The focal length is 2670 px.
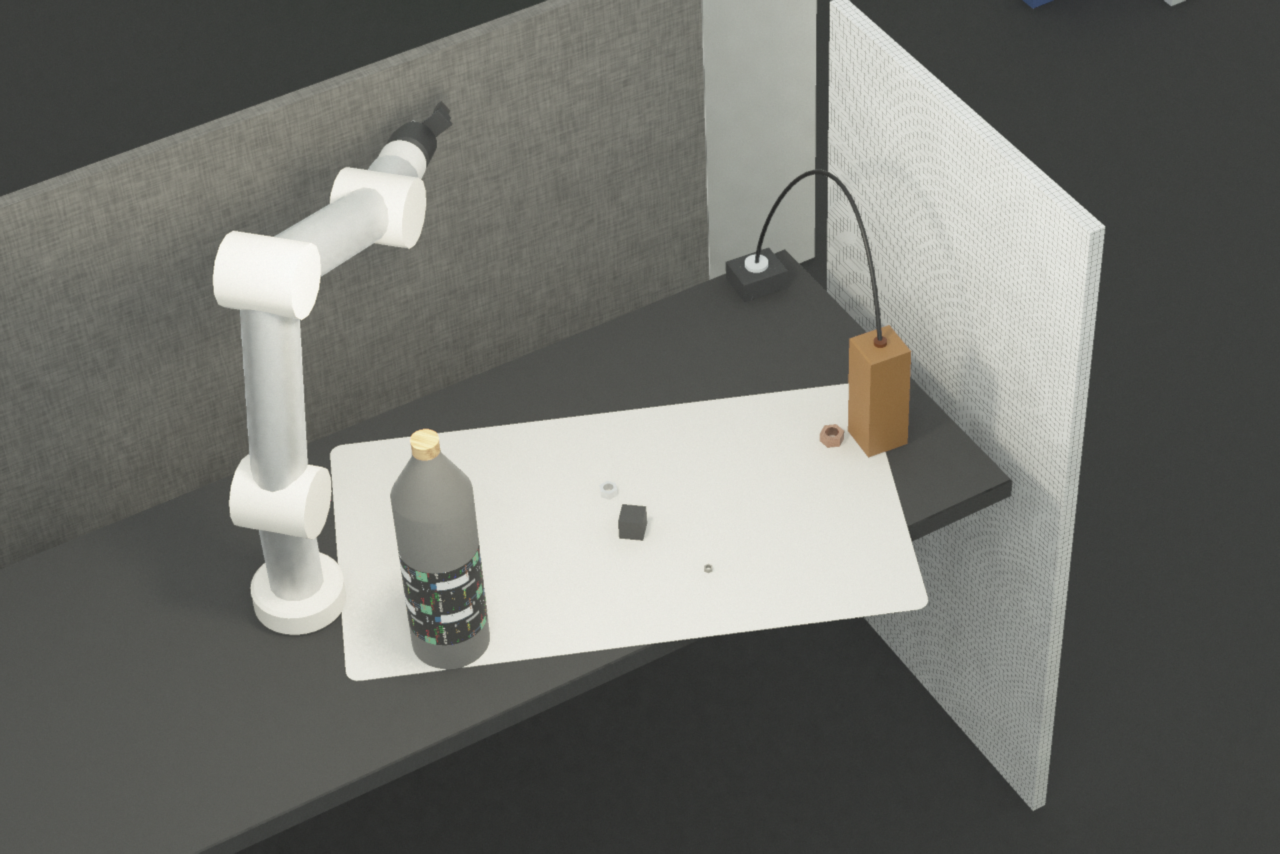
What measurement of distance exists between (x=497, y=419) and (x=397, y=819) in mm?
691

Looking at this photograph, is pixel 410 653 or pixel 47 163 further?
pixel 47 163

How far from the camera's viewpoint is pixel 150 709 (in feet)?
9.628

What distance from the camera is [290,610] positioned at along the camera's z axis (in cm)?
298.5

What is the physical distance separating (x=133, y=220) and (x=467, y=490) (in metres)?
0.632

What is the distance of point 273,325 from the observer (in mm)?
2777

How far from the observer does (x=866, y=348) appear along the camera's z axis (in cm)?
308.6

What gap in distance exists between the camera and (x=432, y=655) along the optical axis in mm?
2948

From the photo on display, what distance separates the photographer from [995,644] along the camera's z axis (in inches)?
138.57

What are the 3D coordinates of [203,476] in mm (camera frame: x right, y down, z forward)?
(-568, 64, 3482)

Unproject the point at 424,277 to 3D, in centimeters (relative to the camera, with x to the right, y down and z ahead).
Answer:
(-28.0, -19.4, 347.0)

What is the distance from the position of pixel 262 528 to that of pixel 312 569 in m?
0.094

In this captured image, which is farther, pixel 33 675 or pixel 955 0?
pixel 955 0

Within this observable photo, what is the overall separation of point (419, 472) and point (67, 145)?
2207mm

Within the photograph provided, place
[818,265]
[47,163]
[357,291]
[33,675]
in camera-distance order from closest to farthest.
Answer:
[33,675] → [357,291] → [818,265] → [47,163]

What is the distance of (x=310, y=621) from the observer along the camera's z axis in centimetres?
299.0

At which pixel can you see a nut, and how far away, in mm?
(834, 432), 3199 mm

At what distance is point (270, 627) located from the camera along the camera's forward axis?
3.005m
